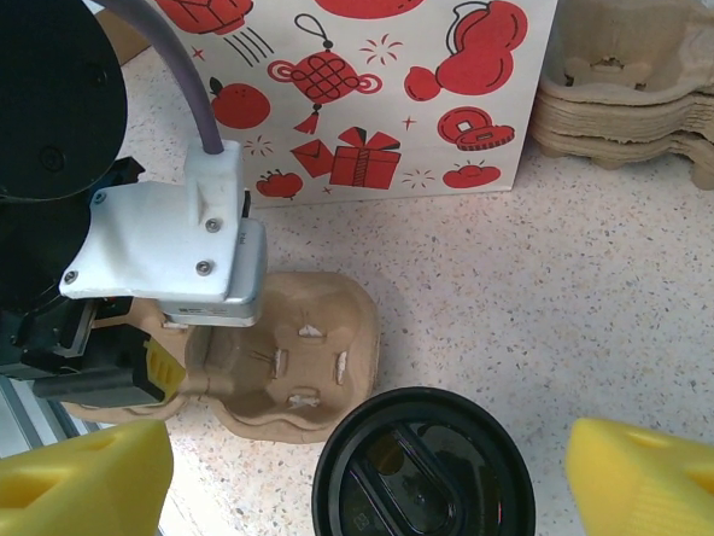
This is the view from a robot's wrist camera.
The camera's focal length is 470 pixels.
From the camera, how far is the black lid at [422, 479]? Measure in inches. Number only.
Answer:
7.2
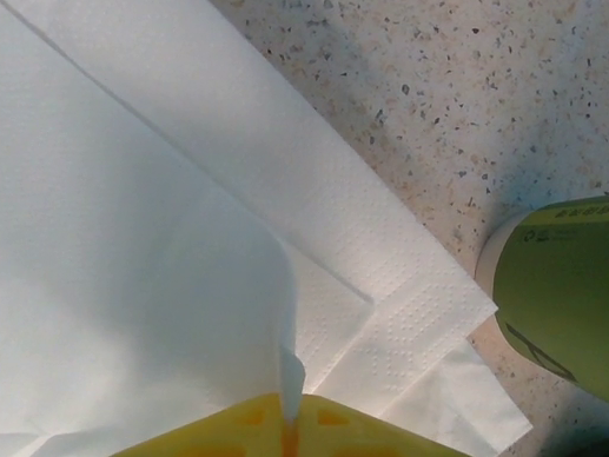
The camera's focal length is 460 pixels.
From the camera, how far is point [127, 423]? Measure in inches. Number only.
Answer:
4.2
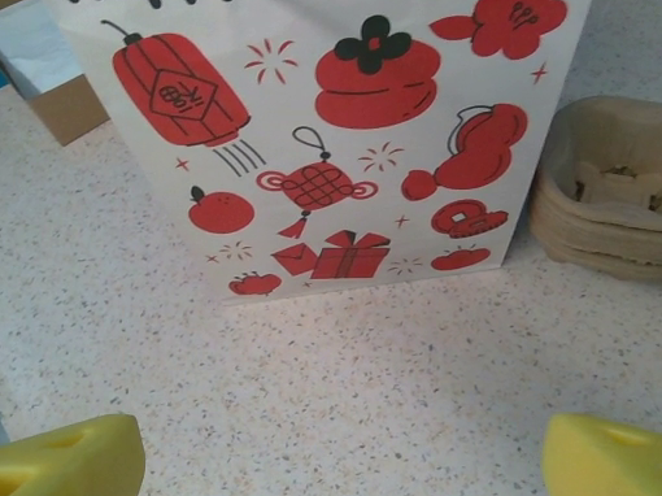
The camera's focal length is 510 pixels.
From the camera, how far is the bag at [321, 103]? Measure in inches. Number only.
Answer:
8.9
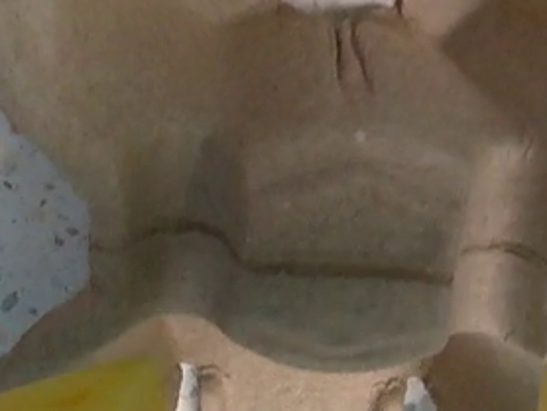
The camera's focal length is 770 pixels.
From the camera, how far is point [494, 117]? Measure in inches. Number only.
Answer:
4.6
